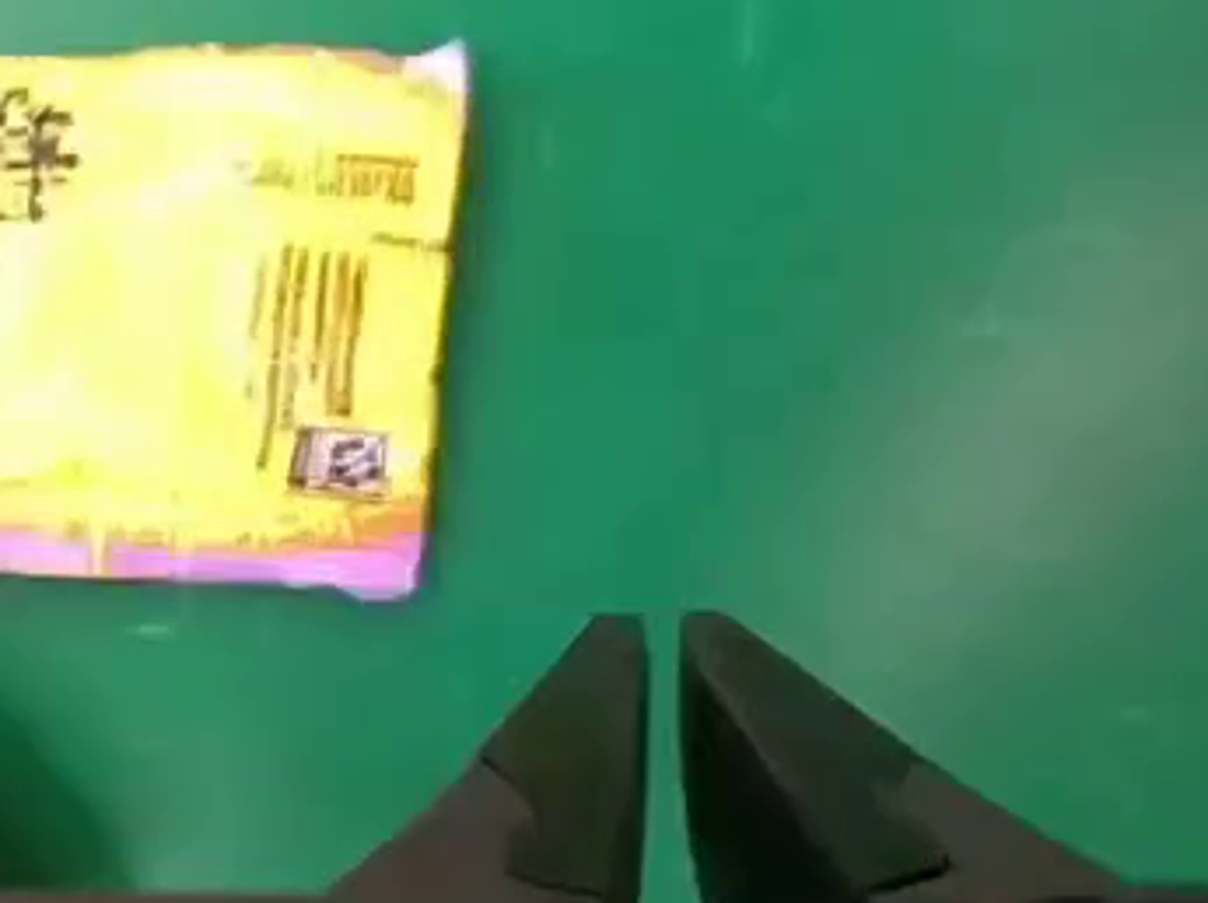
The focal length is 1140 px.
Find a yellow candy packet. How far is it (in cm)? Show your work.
Location: (159, 404)
Edge pixels: (139, 574), (175, 50)
Span in pixels = √((175 - 139)² + (574 - 50)²) = 525 px
Actual span ≈ 7.5 cm
Depth = focal length × actual span / span in pixels = 1140 × 7.5 / 525 = 16.3 cm
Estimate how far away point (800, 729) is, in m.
0.08
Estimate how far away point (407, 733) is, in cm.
15.3
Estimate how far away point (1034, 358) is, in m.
0.16
